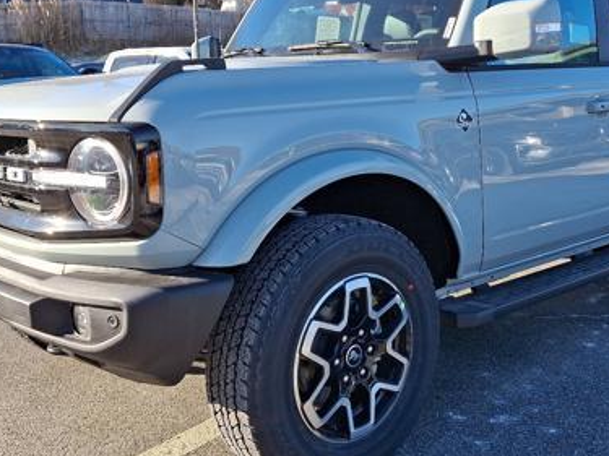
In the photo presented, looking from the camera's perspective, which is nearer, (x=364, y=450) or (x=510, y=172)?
(x=364, y=450)

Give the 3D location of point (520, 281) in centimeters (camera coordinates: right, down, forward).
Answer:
(97, 24, 335)

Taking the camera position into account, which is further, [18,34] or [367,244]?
[18,34]

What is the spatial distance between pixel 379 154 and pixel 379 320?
59 cm

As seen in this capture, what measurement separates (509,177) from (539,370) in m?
1.04

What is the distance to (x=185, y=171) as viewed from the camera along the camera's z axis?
87.2 inches

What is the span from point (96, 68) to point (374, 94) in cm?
1270

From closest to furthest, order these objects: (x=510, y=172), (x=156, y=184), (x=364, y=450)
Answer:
(x=156, y=184) < (x=364, y=450) < (x=510, y=172)

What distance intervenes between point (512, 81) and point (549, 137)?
33cm

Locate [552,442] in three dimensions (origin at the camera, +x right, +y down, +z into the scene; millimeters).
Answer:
(950, 818, 2863)

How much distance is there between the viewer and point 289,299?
2325 millimetres

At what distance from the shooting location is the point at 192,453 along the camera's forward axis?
9.45ft

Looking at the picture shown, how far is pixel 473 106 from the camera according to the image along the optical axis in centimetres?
291

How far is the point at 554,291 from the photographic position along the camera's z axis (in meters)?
3.25

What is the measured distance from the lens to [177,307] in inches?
84.7

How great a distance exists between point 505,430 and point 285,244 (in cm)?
126

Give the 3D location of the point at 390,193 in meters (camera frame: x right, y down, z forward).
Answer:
(0.33, -0.13, 2.88)

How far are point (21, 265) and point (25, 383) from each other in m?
1.30

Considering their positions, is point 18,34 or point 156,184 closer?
point 156,184

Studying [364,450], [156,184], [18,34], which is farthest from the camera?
[18,34]

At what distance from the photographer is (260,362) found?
2.29 metres

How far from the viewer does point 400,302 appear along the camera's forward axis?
2686 millimetres

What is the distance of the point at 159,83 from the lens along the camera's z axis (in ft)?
7.51
